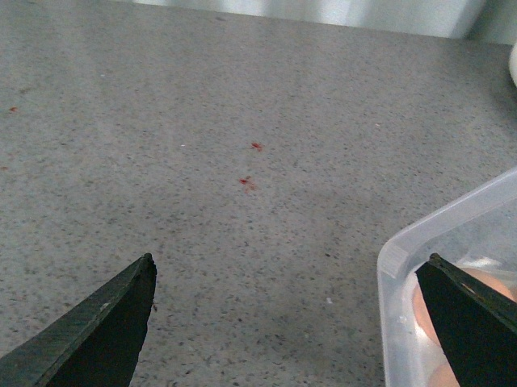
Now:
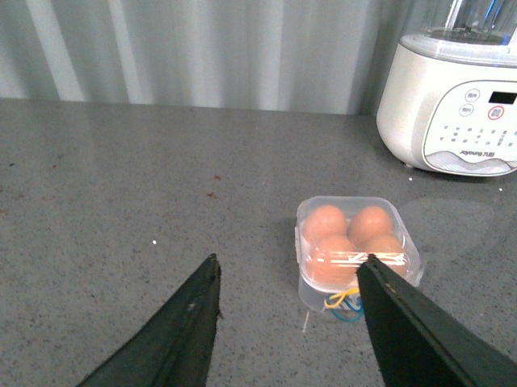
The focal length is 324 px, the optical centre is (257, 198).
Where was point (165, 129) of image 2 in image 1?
[180, 50]
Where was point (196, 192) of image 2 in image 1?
[223, 174]
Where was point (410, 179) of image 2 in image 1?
out of view
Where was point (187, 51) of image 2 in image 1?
out of view
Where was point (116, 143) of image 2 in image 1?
[108, 70]
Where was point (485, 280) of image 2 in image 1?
out of view
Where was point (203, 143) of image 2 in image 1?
[235, 79]
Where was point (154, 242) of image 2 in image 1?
hidden
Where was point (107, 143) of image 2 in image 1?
[96, 70]
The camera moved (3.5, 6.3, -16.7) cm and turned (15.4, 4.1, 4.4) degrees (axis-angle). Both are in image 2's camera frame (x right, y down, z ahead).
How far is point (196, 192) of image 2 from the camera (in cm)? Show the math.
Match in image 1: (223, 174)
Lens distortion: small
Corrected for the turn = (223, 174) rotated by (-15.4, -4.1, -4.4) degrees = (200, 266)
Shift in y = 266 - 192 = 74 px
Pixels from centre = 266 - 198 = 68 px
Depth = (focal length * move down - pixels from centre * move ahead) / shift = (324 * 6.3 - 68 * (-16.7)) / 74 = (2041.2 - (-1135.6)) / 74 = 3176.8 / 74 = 42.9 cm
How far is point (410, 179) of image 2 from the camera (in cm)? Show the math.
Match in image 1: out of view, so can't triangulate
Depth by eye: about 47.8 cm
